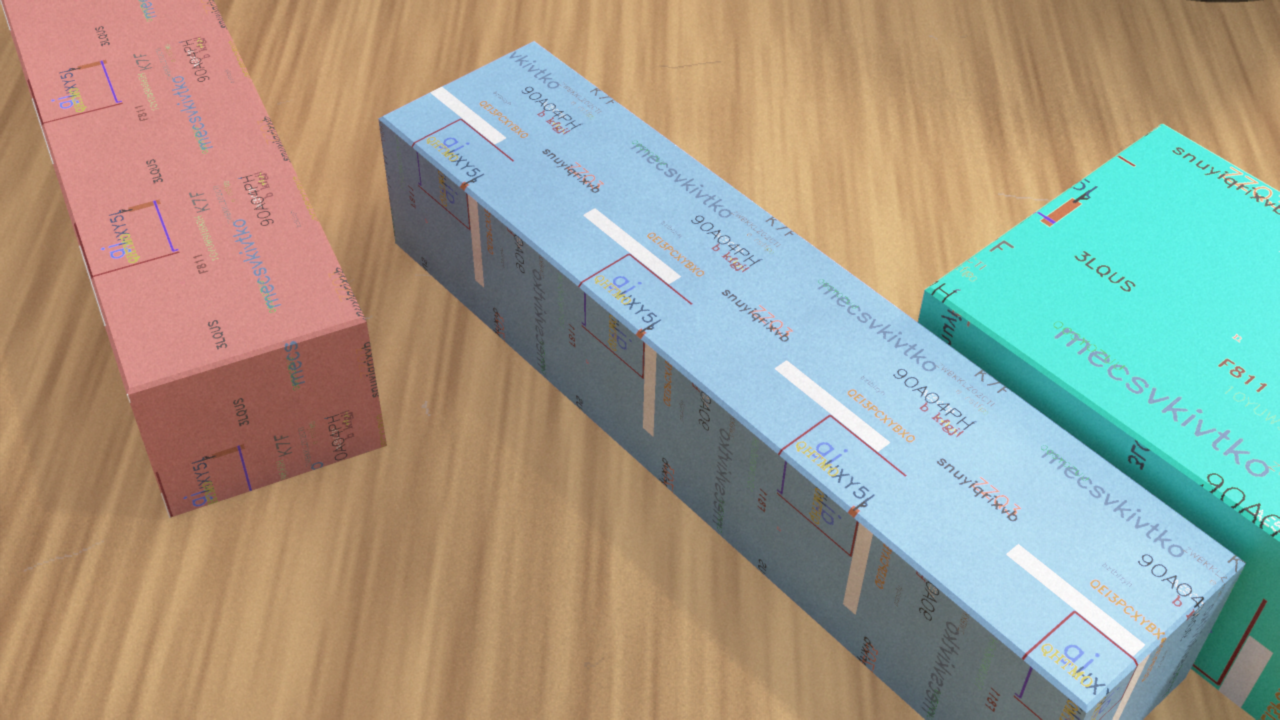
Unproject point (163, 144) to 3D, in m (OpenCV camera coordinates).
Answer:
(-0.104, -0.047, 0.341)

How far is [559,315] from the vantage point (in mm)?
328

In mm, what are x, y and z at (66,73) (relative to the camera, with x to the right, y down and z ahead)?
(-131, -66, 357)

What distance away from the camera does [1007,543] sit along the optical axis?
0.895 ft

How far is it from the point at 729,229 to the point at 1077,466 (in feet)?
0.286

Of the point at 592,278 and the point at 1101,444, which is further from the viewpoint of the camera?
the point at 592,278

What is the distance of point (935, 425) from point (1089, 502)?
0.101 feet

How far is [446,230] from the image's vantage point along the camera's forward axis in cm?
35.1

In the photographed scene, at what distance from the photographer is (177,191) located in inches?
13.02

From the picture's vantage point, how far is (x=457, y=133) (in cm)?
34.6

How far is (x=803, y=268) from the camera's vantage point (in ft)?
1.045

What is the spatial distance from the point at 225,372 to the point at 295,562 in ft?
0.141

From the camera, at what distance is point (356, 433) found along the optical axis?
12.94 inches

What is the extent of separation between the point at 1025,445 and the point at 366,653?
131mm

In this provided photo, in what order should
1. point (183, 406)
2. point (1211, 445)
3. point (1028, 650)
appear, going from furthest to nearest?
1. point (183, 406)
2. point (1211, 445)
3. point (1028, 650)

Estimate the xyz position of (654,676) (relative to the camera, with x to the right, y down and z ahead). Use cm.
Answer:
(0.3, 6.1, 29.9)

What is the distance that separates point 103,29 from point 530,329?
128 mm

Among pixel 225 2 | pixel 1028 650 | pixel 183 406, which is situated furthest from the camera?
pixel 225 2

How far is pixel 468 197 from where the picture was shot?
0.334m

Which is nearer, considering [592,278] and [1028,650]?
[1028,650]

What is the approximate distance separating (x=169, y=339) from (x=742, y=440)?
0.112 metres

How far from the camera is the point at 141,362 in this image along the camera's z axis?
298 mm
